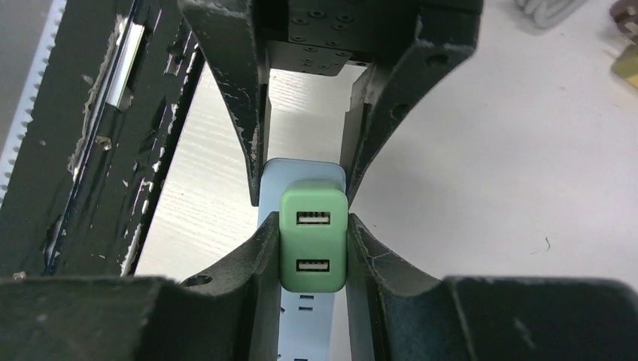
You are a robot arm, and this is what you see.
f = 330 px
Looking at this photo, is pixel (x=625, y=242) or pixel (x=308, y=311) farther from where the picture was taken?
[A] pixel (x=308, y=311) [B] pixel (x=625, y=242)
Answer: [B] pixel (x=625, y=242)
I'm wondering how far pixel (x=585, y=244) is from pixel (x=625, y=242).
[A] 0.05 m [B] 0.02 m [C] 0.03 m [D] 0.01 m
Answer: [C] 0.03 m
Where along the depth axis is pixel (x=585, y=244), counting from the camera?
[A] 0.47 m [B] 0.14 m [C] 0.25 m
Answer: [C] 0.25 m
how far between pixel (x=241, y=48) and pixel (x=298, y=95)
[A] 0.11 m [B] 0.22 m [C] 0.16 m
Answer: [C] 0.16 m
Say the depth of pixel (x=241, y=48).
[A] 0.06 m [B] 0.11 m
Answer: [B] 0.11 m
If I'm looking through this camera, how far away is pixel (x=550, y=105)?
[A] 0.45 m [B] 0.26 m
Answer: [B] 0.26 m
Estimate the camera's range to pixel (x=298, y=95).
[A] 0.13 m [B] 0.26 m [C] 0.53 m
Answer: [B] 0.26 m
